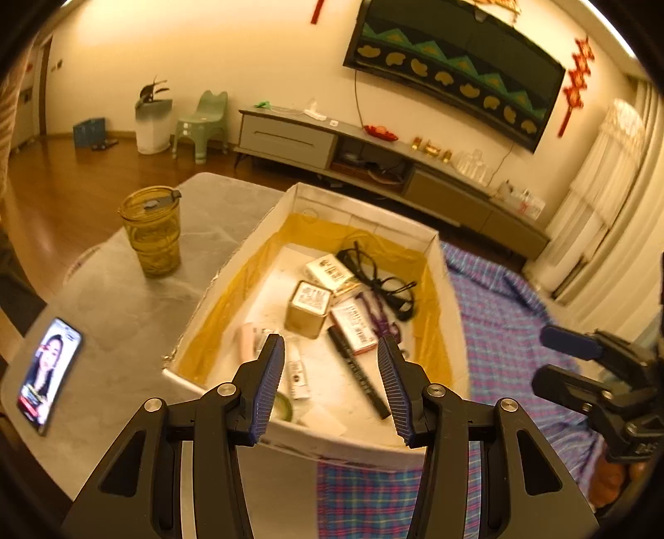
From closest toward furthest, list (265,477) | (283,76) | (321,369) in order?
(265,477), (321,369), (283,76)

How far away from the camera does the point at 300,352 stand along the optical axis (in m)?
0.302

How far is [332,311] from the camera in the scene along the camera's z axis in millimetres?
341

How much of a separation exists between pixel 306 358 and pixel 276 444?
0.121m

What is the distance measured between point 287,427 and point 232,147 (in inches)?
84.47

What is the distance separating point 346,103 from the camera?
1459mm

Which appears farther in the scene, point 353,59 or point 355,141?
point 355,141

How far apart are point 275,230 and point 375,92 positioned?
158.8 centimetres

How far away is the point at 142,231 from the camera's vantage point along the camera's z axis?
0.848 ft

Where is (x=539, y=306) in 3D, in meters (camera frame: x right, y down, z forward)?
(0.521, 0.078, 0.470)

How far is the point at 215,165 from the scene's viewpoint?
163.4cm

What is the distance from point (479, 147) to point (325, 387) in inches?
74.42

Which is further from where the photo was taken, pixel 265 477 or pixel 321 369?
pixel 321 369

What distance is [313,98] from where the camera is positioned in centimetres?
146.1

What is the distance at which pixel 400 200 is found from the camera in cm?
148.5

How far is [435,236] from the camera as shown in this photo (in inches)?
13.79

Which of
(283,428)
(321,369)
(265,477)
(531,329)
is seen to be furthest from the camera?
(531,329)

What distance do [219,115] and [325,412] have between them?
202.1cm

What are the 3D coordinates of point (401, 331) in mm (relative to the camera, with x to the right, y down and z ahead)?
(103, 81, 348)

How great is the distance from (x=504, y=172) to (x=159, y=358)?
2.149 metres

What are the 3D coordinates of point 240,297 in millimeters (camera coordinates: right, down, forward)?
(-99, 25, 277)

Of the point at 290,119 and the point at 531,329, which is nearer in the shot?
the point at 531,329

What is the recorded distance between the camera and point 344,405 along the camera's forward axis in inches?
10.54
